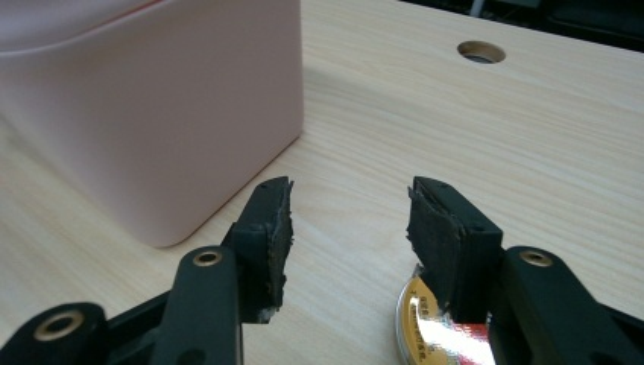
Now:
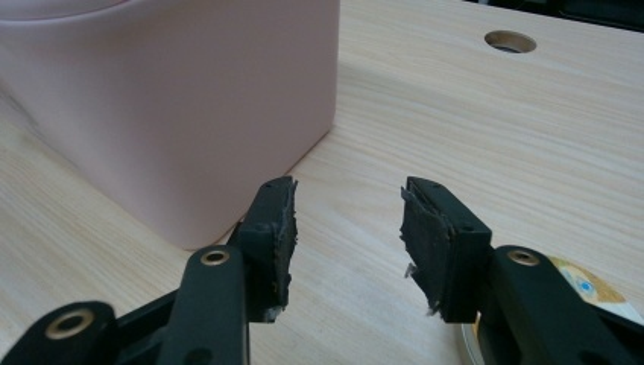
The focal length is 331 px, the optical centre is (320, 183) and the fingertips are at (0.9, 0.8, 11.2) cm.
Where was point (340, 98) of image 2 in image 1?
[309, 105]
